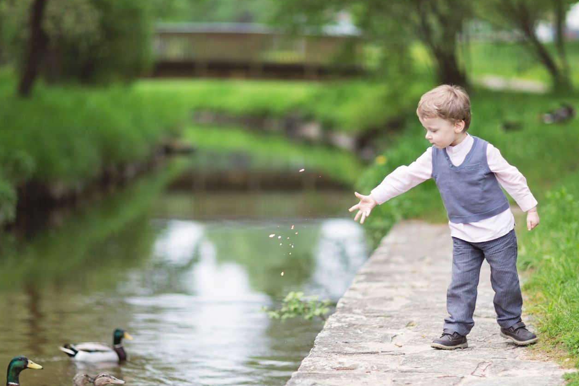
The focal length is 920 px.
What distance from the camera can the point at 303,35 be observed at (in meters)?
24.8

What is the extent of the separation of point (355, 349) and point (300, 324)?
2.88 metres

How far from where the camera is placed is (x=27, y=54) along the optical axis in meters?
19.1

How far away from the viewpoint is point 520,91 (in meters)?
24.8

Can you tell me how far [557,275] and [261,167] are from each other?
16.5m

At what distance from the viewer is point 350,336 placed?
18.2ft

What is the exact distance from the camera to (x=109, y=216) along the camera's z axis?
15005 millimetres

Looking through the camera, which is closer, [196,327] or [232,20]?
[196,327]

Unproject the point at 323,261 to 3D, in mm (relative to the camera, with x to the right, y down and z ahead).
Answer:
(403, 817, 11059)

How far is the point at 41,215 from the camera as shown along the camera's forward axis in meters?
14.7

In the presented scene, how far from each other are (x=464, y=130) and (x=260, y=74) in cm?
3443

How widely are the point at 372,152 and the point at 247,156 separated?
3411 mm

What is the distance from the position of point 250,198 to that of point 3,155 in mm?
5221

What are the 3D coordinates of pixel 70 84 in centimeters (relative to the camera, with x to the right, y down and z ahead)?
(-632, -312, 2641)

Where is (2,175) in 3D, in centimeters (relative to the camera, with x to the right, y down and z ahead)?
(-423, -26, 1345)

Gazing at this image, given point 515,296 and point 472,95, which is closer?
point 515,296

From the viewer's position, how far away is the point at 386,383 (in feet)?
15.1

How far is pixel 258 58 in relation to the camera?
131 feet

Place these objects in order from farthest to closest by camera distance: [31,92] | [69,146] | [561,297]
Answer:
[31,92] → [69,146] → [561,297]

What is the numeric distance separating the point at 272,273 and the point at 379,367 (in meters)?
5.80

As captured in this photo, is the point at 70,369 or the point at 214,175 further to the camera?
the point at 214,175

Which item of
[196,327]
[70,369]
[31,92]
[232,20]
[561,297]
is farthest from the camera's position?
[232,20]

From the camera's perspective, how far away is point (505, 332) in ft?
17.8
